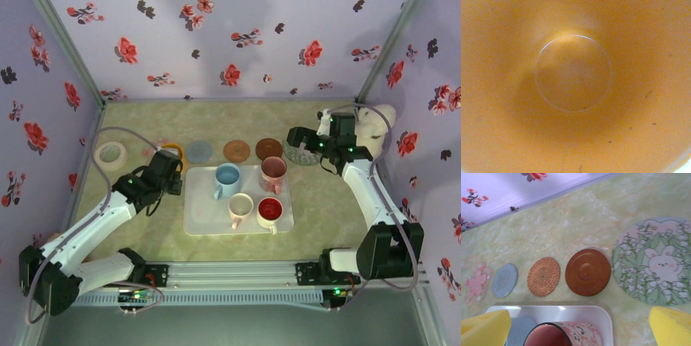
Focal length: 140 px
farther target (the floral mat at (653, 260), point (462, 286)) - Point (462, 286).
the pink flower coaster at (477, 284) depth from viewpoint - 503 mm.
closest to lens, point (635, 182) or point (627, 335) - Point (627, 335).
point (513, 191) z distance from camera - 504 mm.
